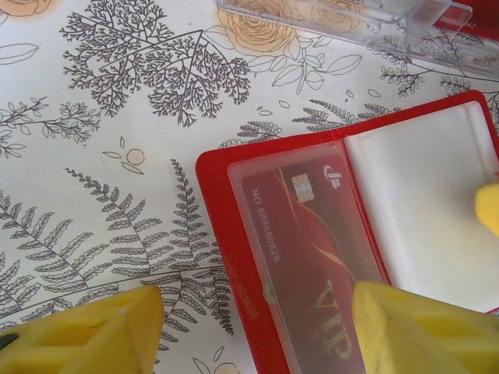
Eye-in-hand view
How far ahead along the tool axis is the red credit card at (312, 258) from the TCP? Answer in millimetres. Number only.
31
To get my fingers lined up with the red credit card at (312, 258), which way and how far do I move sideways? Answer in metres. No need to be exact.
0.02 to the right
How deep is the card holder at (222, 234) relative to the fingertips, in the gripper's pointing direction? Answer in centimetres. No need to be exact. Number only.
3
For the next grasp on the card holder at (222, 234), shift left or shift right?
left
